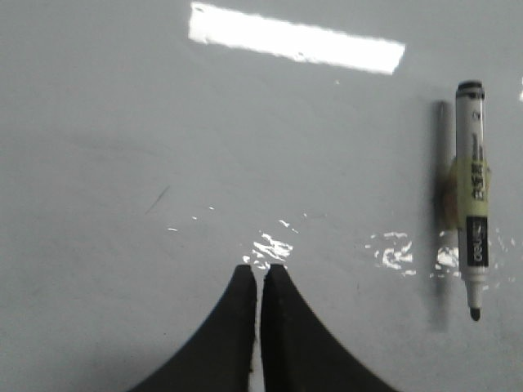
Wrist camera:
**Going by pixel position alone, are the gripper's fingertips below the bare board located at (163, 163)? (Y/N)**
Y

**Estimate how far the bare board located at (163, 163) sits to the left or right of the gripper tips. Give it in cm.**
4.9 centimeters left

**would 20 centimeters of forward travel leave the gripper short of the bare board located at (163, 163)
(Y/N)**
N

